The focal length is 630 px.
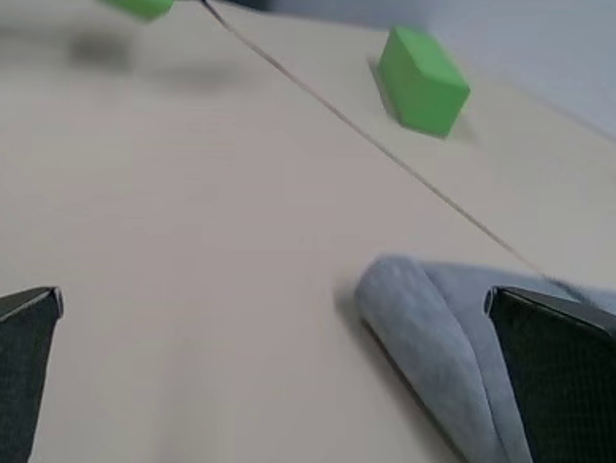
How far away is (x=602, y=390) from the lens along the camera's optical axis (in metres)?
0.075

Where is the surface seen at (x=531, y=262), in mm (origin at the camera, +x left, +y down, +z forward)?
(-135, 19, 399)

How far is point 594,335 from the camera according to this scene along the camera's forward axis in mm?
78

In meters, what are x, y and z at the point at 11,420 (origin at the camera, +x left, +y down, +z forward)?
(0.038, 0.024, 0.074)

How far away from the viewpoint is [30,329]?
8.3cm

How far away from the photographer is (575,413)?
0.080 meters

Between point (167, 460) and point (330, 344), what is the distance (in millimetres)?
94

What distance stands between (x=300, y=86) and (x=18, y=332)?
523mm

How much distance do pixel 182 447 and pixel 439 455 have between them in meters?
0.093

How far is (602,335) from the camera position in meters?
0.077

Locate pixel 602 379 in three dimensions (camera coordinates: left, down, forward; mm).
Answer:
(-34, 17, 75)

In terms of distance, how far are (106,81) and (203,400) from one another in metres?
0.302

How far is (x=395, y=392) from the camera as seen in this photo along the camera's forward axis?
0.818 feet

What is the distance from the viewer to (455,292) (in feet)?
0.898

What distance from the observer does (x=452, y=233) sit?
39.9 cm

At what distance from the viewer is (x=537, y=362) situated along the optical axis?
91mm
